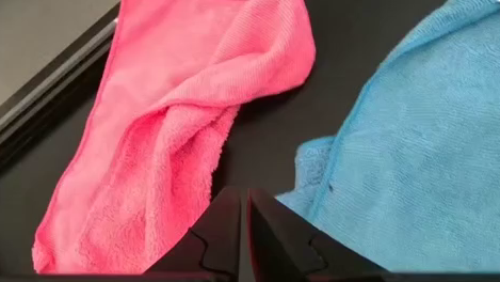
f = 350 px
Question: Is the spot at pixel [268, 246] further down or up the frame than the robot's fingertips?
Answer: The spot at pixel [268, 246] is further down in the frame.

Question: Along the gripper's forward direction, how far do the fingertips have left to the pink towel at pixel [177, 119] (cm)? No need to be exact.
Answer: Looks like 16 centimeters.

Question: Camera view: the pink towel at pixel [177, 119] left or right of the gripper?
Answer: Left!

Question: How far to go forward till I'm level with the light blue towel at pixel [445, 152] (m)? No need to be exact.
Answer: About 0.12 meters along the axis.

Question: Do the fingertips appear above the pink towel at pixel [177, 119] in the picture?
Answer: No.

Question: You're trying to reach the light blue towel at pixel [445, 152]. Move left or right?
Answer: For the light blue towel at pixel [445, 152], it's right.

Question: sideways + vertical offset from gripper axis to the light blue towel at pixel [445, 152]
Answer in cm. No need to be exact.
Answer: The in-plane displacement from the gripper axis to the light blue towel at pixel [445, 152] amounts to 15 centimeters right and 3 centimeters down.

